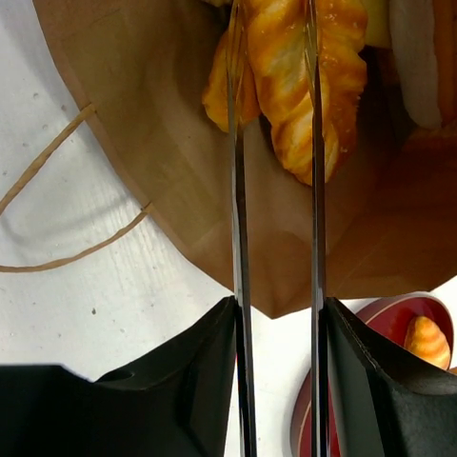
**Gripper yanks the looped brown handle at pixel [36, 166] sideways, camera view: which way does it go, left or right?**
right

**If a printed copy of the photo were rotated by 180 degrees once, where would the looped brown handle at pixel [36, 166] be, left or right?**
right

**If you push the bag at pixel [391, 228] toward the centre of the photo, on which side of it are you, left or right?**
right

